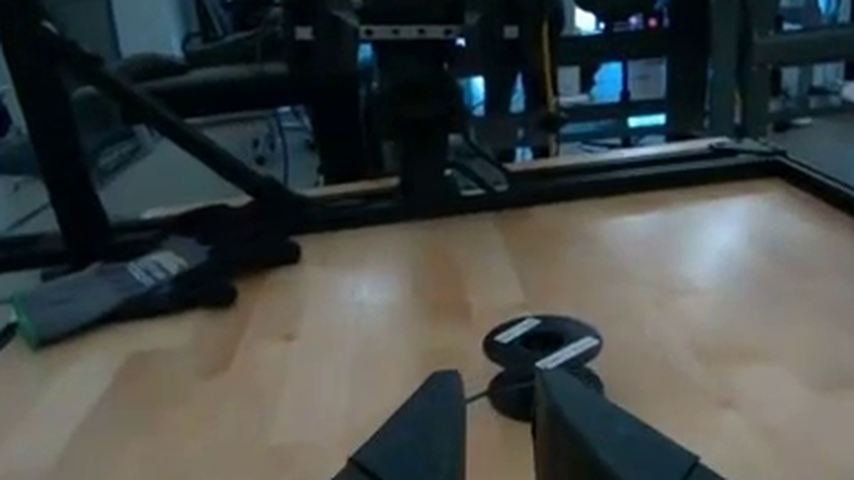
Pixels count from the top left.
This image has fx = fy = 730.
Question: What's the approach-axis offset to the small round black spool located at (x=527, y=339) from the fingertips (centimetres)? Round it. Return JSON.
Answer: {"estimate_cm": 29}

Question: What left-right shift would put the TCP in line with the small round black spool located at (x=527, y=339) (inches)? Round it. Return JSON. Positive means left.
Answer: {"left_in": -2}

